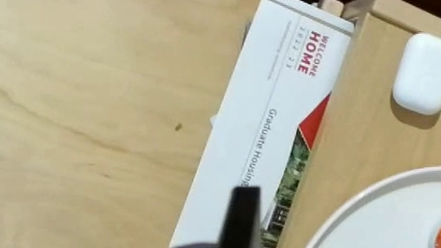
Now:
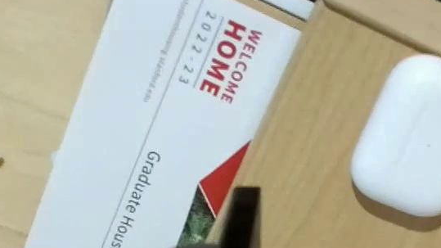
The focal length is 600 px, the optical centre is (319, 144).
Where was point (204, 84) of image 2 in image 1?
[300, 67]
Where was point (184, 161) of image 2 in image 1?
[290, 113]
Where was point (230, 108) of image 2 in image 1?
[314, 80]
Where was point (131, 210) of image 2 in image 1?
[259, 147]
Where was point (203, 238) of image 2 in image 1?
[301, 160]
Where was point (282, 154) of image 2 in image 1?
[357, 92]
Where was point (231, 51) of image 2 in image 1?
[313, 48]
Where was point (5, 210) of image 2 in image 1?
[181, 157]
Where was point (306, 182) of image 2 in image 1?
[370, 106]
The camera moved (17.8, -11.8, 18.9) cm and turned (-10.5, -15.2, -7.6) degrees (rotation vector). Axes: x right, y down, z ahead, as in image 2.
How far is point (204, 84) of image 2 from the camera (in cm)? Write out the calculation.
Same point in image 1: (300, 67)
Lens distortion: small
Without the rotation = (300, 67) rotated by (10.5, 15.2, 7.6) degrees = (484, -44)
Parallax in x = 484 - 204 = 280 px
Pixels from centre = 484 - 319 = 165 px
Depth = (focal length · move right - pixels from centre · move ahead) / parallax = (600 · 17.8 - 165 · 18.9) / 280 = (10680 - 3118.5) / 280 = 7561.5 / 280 = 27.0 cm
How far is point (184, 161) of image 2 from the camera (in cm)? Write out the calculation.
Same point in image 1: (290, 113)
Lens distortion: small
Without the rotation = (290, 113) rotated by (10.5, 15.2, 7.6) degrees = (465, 5)
Parallax in x = 465 - 184 = 281 px
Pixels from centre = 465 - 319 = 146 px
Depth = (focal length · move right - pixels from centre · move ahead) / parallax = (600 · 17.8 - 146 · 18.9) / 281 = (10680 - 2759.4) / 281 = 7920.6 / 281 = 28.2 cm
